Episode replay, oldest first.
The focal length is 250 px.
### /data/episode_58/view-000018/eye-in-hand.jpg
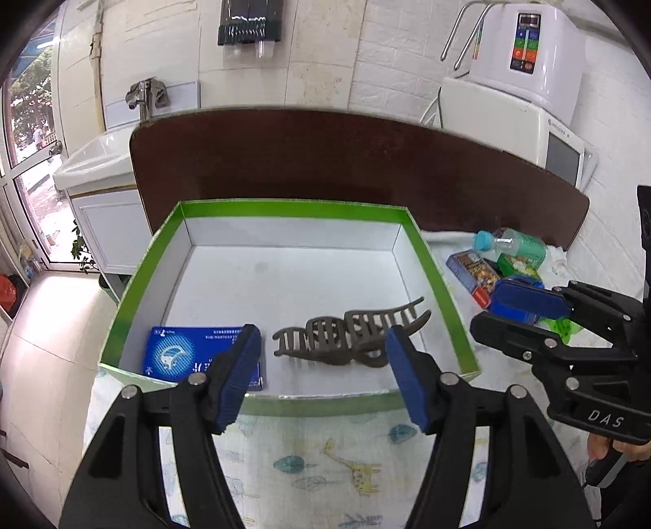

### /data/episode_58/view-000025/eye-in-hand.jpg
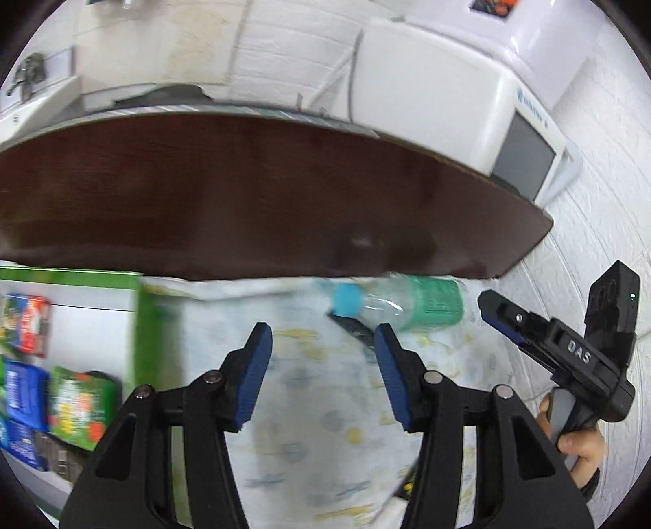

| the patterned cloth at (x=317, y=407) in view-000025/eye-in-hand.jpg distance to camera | 195 millimeters |
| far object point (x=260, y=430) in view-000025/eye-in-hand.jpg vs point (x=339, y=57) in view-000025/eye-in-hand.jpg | Point (x=339, y=57) in view-000025/eye-in-hand.jpg |
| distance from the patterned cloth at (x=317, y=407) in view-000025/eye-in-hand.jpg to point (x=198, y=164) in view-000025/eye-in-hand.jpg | 205 millimeters |
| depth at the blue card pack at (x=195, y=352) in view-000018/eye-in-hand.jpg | 178 millimeters |
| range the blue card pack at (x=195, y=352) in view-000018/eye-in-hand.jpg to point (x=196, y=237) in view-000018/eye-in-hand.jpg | 161 millimeters |
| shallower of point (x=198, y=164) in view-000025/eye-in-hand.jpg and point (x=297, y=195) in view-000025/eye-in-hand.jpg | Point (x=198, y=164) in view-000025/eye-in-hand.jpg |
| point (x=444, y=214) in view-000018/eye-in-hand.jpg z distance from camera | 322 millimeters |
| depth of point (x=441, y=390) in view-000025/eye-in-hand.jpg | 67 millimeters |
